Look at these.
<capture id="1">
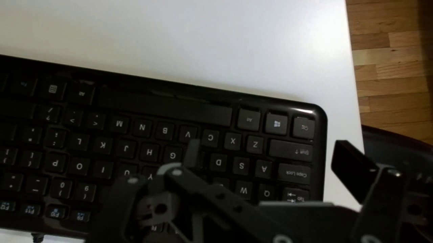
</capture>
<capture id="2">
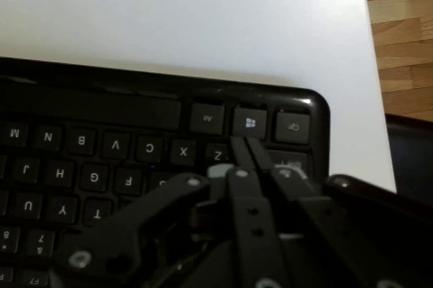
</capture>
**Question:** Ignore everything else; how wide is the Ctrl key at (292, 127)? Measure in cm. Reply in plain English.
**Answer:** Roughly 1.9 cm.

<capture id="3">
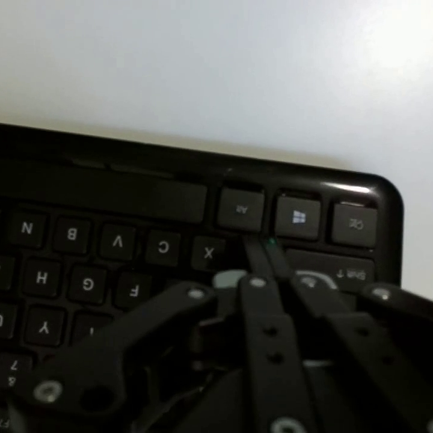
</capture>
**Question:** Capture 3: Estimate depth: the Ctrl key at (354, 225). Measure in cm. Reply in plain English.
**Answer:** About 18.2 cm.

